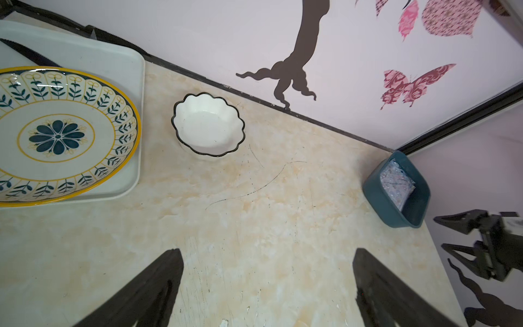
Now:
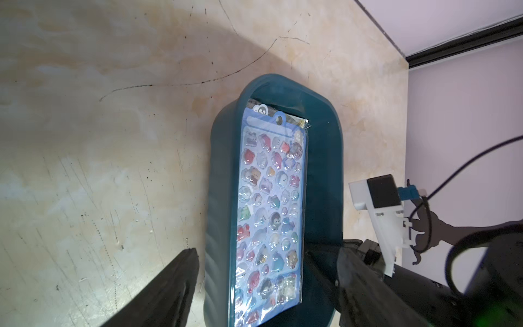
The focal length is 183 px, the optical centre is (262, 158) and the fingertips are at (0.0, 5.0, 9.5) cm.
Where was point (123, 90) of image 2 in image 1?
[214, 203]
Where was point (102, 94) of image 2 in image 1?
[206, 206]
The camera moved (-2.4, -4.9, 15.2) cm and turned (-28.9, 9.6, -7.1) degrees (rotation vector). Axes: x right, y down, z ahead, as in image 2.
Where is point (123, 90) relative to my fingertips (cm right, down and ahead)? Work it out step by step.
In image 1: (214, 203)
Lens distortion: small
Without the rotation = (214, 203) rotated by (28.9, -9.6, 7.1) degrees = (178, 100)
Shift in x = 178 − 123 = 55 px
Pixels from centre = 178 − 262 = -84 px
Depth = (focal length × move right − pixels from centre × move ahead) ÷ shift = (183 × (-2.4) − (-84) × 15.2) ÷ 55 = (-439.2 − (-1276.8)) ÷ 55 = 837.6 ÷ 55 = 15.2 cm
Right of the camera ≈ -11.6 cm
Down from the camera ≈ -5.3 cm
From the fingertips = (right, down, depth) − fingertips = (-11.6, -5.3, 15.2) − (0.0, 5.0, 9.5) = (-11.6, -10.3, 5.7) cm
Would the fingertips close on that exact spot? no
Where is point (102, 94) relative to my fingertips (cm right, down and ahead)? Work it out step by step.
In image 1: (206, 206)
Lens distortion: small
Without the rotation = (206, 206) rotated by (28.9, -9.6, 7.1) degrees = (169, 102)
Shift in x = 169 − 102 = 67 px
Pixels from centre = 169 − 262 = -93 px
Depth = (focal length × move right − pixels from centre × move ahead) ÷ shift = (183 × (-2.4) − (-93) × 15.2) ÷ 67 = (-439.2 − (-1413.6)) ÷ 67 = 974.4 ÷ 67 = 14.5 cm
Right of the camera ≈ -12.8 cm
Down from the camera ≈ -4.7 cm
From the fingertips = (right, down, depth) − fingertips = (-12.8, -4.7, 14.5) − (0.0, 5.0, 9.5) = (-12.8, -9.7, 5.0) cm
Would the fingertips close on that exact spot? no
